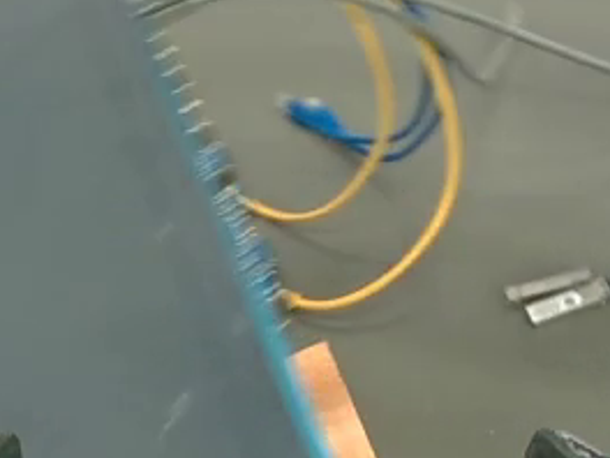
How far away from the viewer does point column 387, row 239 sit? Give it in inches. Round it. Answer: Point column 387, row 239 sits about 27 inches away.
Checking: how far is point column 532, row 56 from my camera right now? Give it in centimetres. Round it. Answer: 76 centimetres, roughly.
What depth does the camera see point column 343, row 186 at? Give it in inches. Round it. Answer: Close to 28 inches.
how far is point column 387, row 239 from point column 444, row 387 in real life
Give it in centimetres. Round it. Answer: Looks like 13 centimetres.
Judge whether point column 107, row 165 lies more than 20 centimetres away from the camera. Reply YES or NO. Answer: YES.
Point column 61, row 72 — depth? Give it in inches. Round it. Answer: The camera is 15 inches from point column 61, row 72.
